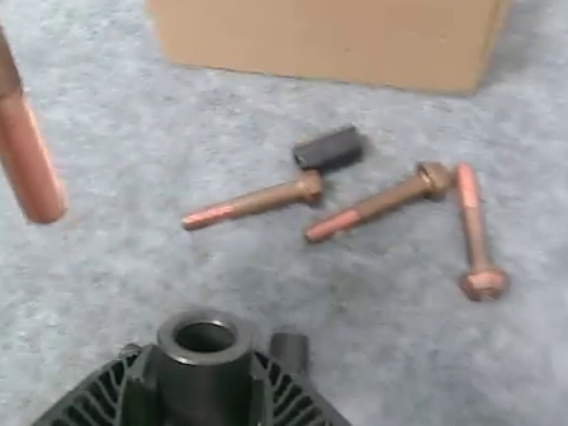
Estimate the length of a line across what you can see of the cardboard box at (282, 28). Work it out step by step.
True size ~ 18.4 cm
Edges: (156, 28), (498, 28)
Size in pixels = 498 - 156 = 342 px
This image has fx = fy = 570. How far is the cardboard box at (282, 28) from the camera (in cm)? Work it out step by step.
Depth = focal length * true size / size in pixels = 570 * 18.4 / 342 = 30.7 cm
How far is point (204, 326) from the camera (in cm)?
12.7
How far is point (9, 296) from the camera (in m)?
0.301
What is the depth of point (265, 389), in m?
0.116
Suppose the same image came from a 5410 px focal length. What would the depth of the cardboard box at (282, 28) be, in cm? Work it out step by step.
Depth = focal length * true size / size in pixels = 5410 * 18.4 / 342 = 291.1 cm
